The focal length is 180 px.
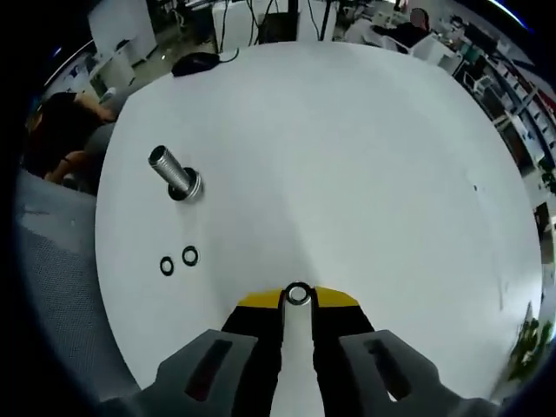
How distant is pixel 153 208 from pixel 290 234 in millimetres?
155

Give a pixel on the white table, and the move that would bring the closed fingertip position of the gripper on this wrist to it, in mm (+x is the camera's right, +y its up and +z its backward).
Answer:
(365,155), offset (77, 117, -71)

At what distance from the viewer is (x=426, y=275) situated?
15.4 centimetres

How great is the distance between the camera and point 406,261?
15.9 cm

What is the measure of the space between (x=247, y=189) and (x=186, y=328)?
0.154 m

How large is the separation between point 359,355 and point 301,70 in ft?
1.196

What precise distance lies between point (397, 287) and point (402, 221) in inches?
2.80

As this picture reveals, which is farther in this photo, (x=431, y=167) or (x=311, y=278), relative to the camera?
(x=431, y=167)

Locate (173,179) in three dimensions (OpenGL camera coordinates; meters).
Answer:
(-0.100, 0.025, -0.133)

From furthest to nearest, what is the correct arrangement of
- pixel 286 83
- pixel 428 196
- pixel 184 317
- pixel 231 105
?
pixel 286 83
pixel 231 105
pixel 428 196
pixel 184 317

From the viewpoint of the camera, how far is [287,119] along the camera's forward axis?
21.2 cm

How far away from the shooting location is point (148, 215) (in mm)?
161

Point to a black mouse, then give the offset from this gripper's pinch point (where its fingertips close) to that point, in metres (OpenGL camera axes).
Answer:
(196,63), offset (-0.197, 0.340, -0.115)

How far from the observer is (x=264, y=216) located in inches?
6.63

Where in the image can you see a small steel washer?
(298, 294)

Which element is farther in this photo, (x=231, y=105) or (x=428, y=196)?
(x=231, y=105)

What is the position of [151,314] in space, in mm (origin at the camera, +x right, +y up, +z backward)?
(-145, -111, -125)

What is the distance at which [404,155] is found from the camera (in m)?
0.205

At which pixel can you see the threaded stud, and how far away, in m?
(174, 172), 0.128 m

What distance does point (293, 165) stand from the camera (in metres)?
0.188

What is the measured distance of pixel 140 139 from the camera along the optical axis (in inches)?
7.81
